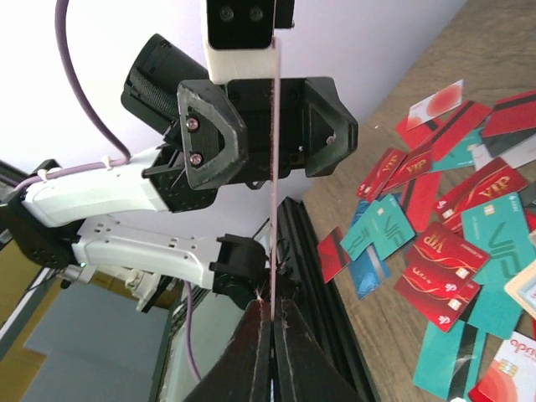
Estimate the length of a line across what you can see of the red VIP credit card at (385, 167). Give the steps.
True size ≈ 9.1 cm
Endpoints: (364, 199), (398, 150)
Size in pixels = √((398 − 364)² + (199 − 150)²) = 60 px
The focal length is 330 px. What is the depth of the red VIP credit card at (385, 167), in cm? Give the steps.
Distance from the camera = focal length × true size / size in pixels = 330 × 9.1 / 60 = 50.0 cm
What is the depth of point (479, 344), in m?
0.269
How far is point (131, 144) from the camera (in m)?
0.670
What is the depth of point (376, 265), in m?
0.416
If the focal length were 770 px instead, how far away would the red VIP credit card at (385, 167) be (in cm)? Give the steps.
Distance from the camera = focal length × true size / size in pixels = 770 × 9.1 / 60 = 116.8 cm
